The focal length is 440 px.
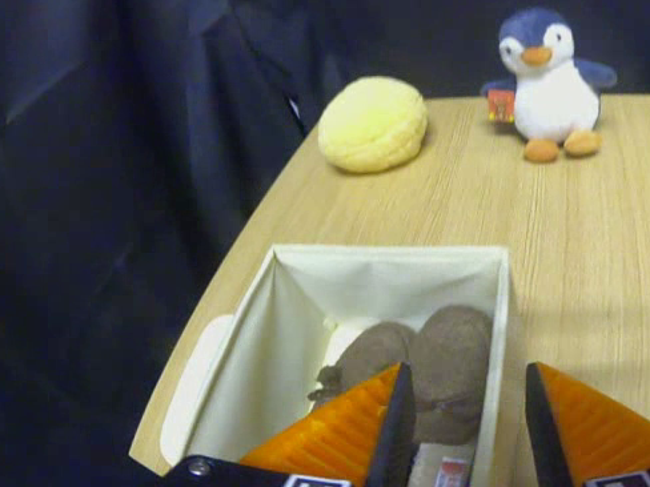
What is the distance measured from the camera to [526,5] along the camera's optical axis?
58.2 centimetres

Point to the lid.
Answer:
(193, 377)

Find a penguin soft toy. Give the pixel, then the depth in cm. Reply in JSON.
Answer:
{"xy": [548, 85], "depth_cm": 46.7}

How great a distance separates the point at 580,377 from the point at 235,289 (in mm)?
433

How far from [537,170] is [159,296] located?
83.5 cm

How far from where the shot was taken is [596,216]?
0.430 meters

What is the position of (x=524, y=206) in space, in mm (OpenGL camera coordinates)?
(237, 48, -483)

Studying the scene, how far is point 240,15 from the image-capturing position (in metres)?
0.874

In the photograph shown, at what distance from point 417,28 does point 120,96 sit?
0.646 m

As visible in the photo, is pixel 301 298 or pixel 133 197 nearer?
pixel 301 298

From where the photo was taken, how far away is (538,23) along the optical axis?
16.60 inches

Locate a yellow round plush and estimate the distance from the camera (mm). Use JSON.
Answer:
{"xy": [373, 123], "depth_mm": 562}

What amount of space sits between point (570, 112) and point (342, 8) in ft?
1.881

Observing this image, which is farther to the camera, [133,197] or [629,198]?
[133,197]

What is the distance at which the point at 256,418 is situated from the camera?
31.8 cm

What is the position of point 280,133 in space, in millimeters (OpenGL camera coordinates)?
(-123, 308, -1073)

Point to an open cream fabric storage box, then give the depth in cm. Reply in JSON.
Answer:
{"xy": [267, 339], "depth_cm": 34.0}

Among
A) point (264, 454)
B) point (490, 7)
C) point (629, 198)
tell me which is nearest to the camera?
point (264, 454)

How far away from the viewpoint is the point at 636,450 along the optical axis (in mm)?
72

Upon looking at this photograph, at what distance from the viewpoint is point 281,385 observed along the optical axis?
0.354 m

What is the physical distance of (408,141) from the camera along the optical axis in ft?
1.906
